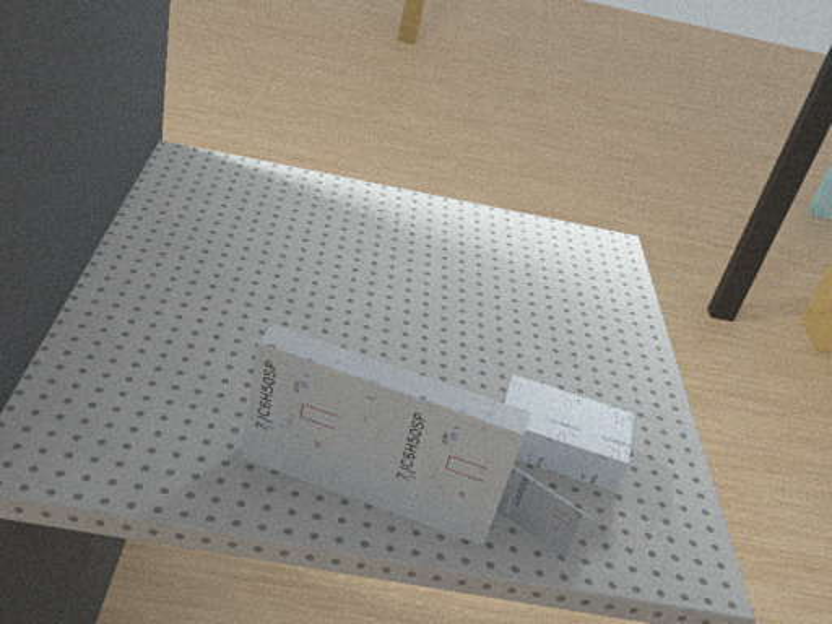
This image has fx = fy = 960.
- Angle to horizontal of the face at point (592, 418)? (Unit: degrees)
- ~0°
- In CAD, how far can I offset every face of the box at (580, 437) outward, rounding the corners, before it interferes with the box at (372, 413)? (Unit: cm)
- ~9.5 cm
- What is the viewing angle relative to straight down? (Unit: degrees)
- ~55°
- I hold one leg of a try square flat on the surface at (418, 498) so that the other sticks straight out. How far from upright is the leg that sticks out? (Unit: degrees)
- ~90°
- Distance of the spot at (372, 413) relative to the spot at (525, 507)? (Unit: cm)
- ~18.1 cm
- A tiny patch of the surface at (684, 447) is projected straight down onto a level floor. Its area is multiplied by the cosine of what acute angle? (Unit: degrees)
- ~0°
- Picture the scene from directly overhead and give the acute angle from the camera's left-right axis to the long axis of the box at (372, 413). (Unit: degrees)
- ~16°
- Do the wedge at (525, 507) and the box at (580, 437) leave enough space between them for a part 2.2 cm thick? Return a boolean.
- false
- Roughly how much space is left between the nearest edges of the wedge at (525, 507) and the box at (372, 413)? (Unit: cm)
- ~1.7 cm
